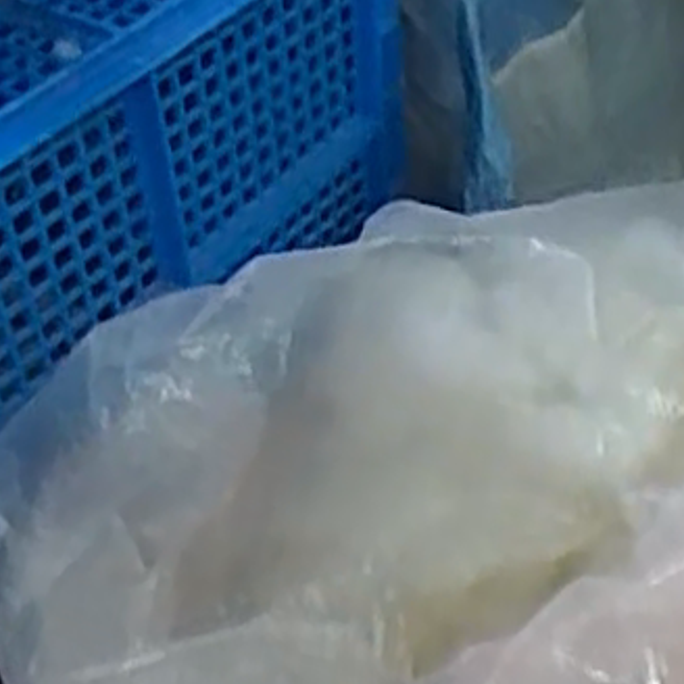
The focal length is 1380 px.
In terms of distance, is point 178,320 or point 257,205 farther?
point 257,205

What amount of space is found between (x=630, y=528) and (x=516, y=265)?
0.139 metres

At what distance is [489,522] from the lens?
0.725 m

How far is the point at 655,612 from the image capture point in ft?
1.959

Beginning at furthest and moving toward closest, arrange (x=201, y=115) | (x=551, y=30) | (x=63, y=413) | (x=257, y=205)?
(x=551, y=30) → (x=257, y=205) → (x=201, y=115) → (x=63, y=413)

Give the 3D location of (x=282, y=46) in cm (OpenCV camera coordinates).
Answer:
(-3.2, -15.7, 72.2)

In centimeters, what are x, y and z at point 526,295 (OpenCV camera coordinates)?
(9.2, -2.4, 69.2)

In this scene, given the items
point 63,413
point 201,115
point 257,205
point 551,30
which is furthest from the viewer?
point 551,30

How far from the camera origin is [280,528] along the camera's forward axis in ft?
2.380

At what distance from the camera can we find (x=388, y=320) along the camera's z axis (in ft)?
2.321

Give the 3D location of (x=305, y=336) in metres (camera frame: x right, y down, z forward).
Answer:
(-0.019, -0.003, 0.710)

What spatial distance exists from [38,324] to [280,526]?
0.168 meters

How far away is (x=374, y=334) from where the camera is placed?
71.2 cm

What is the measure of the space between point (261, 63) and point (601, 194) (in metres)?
0.206

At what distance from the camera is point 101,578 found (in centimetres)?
61.2

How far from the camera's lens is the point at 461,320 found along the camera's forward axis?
27.71 inches

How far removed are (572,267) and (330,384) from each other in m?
0.139

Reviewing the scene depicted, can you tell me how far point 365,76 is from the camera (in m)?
0.798

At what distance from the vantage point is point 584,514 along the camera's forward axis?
0.716 metres

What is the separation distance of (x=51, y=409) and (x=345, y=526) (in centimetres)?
18.9

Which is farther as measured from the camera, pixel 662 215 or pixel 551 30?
pixel 551 30

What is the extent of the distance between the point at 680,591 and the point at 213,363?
0.732ft

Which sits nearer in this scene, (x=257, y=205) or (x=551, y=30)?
(x=257, y=205)
